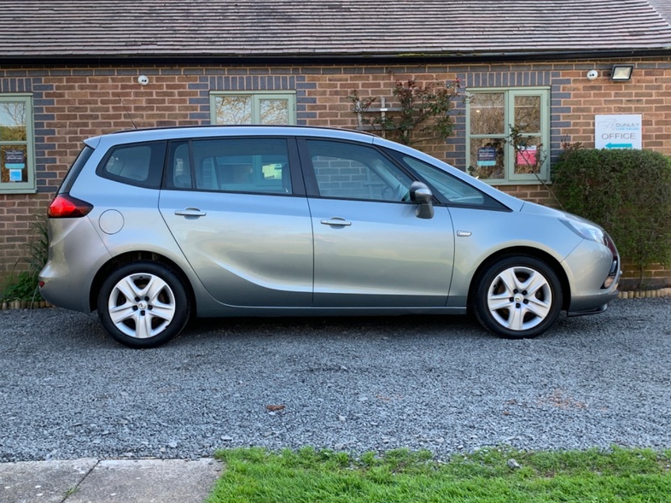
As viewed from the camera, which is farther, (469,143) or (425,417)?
(469,143)

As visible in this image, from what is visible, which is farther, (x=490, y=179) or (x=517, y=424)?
(x=490, y=179)

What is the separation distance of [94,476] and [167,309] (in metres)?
2.59

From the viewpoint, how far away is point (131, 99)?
898 centimetres

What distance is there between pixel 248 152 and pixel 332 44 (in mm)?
3566

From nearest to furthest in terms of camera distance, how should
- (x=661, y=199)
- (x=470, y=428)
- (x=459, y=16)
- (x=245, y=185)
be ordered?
(x=470, y=428) → (x=245, y=185) → (x=661, y=199) → (x=459, y=16)

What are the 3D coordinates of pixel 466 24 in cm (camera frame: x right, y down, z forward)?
(175, -302, 969)

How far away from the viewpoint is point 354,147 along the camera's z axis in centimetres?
604

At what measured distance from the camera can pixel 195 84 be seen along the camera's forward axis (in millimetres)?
8965

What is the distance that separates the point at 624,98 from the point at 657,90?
436mm

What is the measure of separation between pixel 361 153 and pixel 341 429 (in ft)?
9.26

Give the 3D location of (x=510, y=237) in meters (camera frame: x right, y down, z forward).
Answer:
(1.40, -0.11, 5.83)

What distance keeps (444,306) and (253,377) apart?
182 cm

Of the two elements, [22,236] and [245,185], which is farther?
[22,236]

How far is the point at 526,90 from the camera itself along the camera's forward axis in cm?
915

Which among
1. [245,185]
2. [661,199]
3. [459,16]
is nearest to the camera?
[245,185]

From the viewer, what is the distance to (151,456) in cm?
352

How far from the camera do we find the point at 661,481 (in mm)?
3053

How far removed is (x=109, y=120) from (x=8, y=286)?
7.65 ft

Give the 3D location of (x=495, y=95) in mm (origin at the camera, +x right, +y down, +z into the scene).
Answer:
(2022, -1973, 9183)

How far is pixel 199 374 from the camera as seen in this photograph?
502 centimetres

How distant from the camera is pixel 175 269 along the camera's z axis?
19.1ft

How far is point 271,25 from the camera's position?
9576 mm
